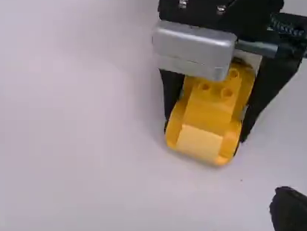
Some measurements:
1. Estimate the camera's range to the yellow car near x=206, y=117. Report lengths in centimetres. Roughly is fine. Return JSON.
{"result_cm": 22}
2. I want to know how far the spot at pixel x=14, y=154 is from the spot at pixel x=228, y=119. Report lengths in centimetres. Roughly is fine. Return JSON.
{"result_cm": 19}
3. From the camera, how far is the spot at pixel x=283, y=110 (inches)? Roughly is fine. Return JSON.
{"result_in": 10}
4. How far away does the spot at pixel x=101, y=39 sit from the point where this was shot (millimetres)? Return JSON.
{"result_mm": 302}
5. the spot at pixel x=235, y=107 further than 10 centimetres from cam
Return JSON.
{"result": true}
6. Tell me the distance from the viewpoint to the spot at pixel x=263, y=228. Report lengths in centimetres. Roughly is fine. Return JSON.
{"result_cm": 24}
